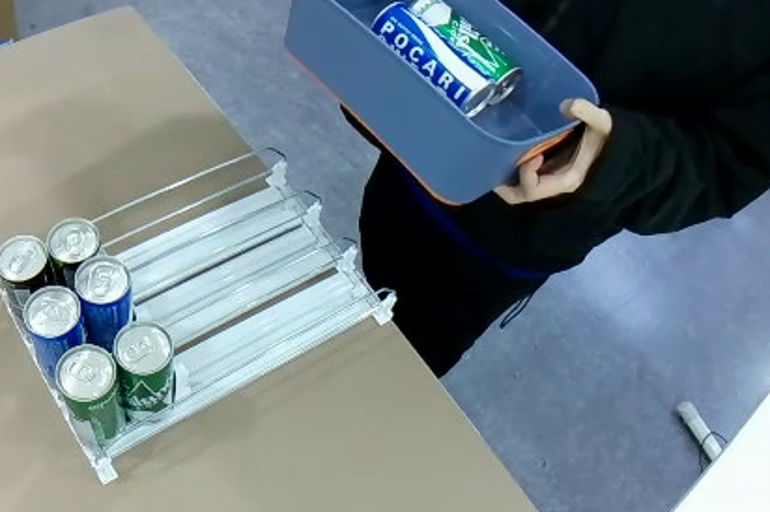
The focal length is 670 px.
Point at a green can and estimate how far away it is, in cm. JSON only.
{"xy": [142, 346], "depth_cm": 56.5}
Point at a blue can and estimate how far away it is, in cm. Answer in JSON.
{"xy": [51, 309], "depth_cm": 56.1}
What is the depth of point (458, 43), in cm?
61.7
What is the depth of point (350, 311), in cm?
77.8
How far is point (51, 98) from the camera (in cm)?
84.7
